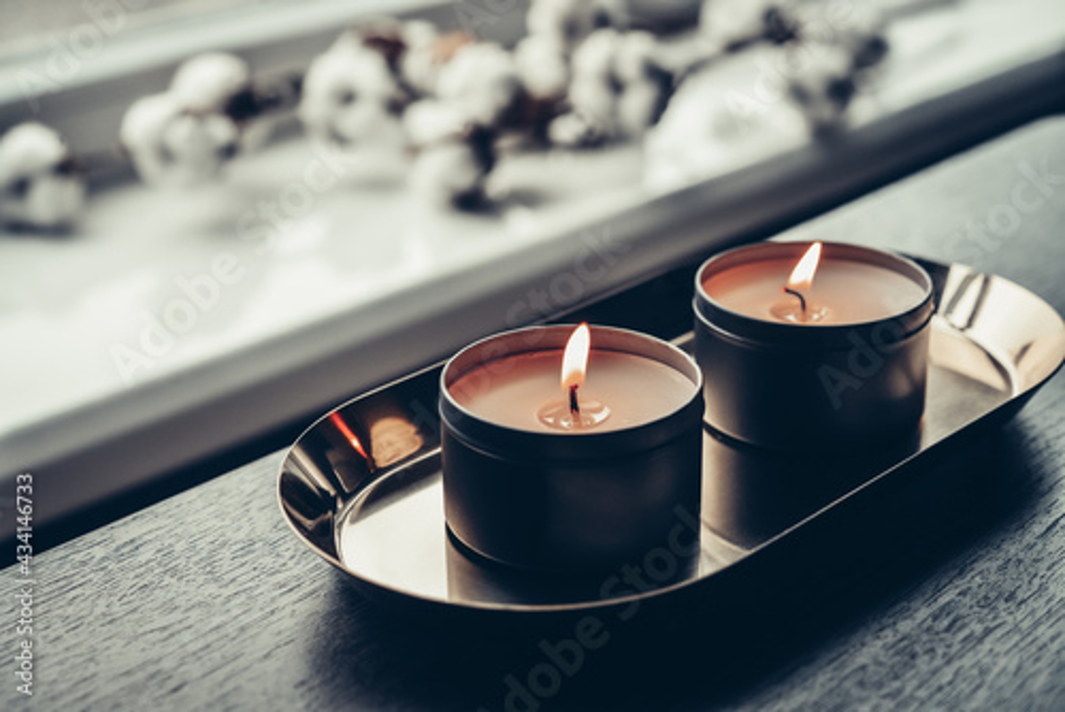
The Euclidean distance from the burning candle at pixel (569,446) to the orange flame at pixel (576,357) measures 52mm.
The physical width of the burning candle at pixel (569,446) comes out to 75mm.
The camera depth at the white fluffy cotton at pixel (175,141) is 764mm.
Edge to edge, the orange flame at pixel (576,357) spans 7mm.
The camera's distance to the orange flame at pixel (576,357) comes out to 508mm.
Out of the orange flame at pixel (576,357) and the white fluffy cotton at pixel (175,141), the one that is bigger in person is the white fluffy cotton.
